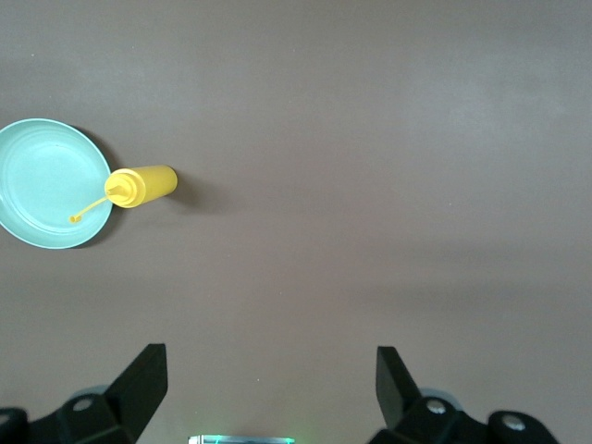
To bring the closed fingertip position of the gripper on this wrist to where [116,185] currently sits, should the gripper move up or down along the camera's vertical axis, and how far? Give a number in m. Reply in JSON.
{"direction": "up", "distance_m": 0.104}

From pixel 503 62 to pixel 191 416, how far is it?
0.790 metres

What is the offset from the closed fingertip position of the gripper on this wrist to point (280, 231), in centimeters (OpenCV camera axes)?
(-1.8, -4.7, 41.8)

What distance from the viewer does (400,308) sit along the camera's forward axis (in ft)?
2.008

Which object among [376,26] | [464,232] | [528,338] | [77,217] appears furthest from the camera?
[528,338]

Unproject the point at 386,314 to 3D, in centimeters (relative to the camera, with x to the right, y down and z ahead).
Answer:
(15.1, 15.7, 61.4)

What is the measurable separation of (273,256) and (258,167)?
0.146m

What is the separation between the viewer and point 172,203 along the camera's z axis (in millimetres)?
571

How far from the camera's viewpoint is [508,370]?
63.8cm

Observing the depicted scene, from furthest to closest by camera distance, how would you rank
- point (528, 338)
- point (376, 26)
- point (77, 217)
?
1. point (528, 338)
2. point (376, 26)
3. point (77, 217)

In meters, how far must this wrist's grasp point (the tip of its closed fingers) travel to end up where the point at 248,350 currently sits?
0.494

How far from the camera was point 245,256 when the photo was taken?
0.590m

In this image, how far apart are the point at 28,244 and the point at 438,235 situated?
675mm

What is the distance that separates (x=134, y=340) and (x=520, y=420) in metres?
0.645

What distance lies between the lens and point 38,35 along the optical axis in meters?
0.519

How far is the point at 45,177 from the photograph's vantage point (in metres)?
0.556

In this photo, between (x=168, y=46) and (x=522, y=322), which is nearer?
(x=168, y=46)

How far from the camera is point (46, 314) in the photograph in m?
0.607

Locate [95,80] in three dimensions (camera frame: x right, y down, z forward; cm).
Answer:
(-30.4, -21.6, 53.2)

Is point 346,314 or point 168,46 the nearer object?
point 168,46

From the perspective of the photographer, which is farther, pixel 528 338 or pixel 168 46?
pixel 528 338

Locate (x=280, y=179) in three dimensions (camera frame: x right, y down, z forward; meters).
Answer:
(-0.028, -0.069, 0.565)

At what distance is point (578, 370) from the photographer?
63.9 cm

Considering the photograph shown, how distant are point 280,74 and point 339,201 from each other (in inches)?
8.38

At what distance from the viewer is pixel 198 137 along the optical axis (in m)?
0.550

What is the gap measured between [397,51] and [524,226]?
34.8cm

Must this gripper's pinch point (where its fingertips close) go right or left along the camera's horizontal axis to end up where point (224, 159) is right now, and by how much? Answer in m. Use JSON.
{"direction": "left", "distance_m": 0.105}
